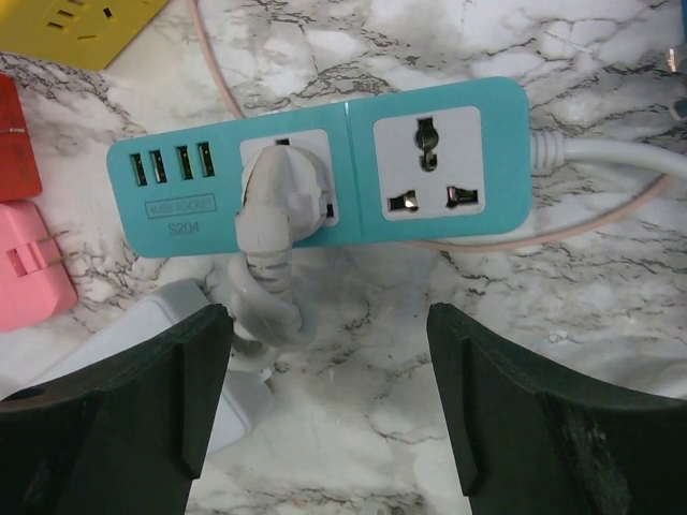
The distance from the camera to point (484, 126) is 12.9 cm.
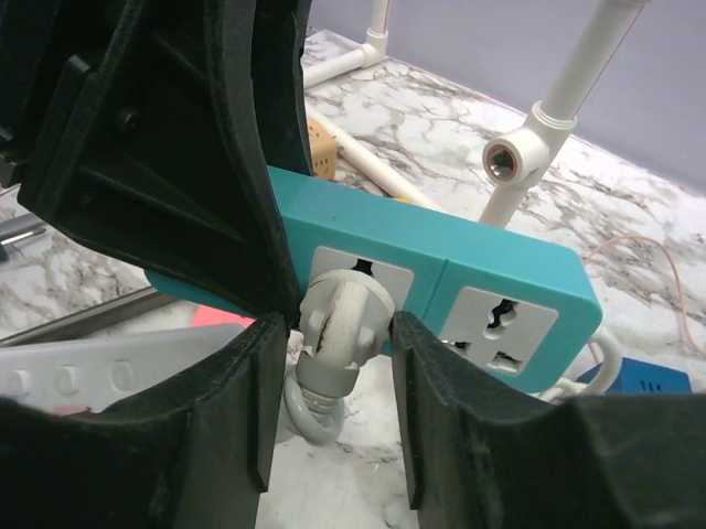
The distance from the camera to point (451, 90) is 66.4 cm.
